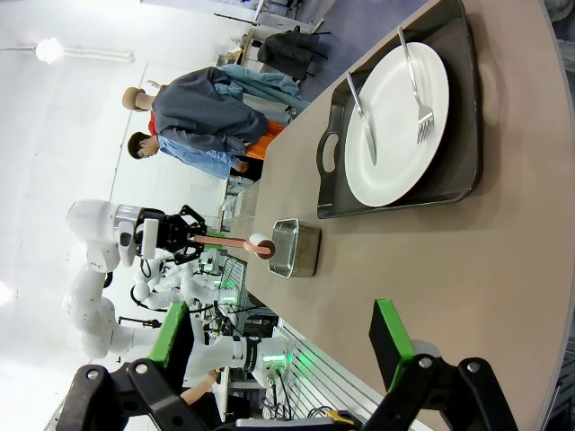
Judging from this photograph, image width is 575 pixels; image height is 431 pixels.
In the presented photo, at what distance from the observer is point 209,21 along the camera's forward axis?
3820 millimetres

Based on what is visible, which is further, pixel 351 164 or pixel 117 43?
pixel 117 43

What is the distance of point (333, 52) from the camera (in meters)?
2.696

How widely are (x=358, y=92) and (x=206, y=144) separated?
1.378m

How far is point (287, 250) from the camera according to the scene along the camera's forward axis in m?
0.788

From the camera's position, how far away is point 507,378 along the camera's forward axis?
0.227 m

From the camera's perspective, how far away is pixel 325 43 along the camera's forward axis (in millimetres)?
2926

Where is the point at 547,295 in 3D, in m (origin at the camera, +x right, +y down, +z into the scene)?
(0.221, 0.064, 0.211)

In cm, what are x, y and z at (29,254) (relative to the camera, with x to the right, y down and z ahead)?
(-369.2, 48.0, 357.8)

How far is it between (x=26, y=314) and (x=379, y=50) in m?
5.287

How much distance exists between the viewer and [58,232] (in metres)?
3.791

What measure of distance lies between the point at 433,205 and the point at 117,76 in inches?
201.61

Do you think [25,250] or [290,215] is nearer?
[290,215]

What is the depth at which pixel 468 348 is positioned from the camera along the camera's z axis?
0.281 m

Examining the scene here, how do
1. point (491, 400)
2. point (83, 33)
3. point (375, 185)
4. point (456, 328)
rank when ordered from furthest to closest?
point (83, 33) → point (375, 185) → point (456, 328) → point (491, 400)

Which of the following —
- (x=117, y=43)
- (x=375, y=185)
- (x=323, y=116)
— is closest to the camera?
(x=375, y=185)

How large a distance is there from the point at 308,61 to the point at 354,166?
279.6 centimetres

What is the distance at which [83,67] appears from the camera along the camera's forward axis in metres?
3.842

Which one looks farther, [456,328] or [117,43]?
[117,43]

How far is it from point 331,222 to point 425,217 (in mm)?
265

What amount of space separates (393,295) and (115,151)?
4690mm

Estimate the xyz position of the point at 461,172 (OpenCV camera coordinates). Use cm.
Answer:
(19.8, -5.5, 33.6)

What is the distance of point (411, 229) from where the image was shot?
41.0cm
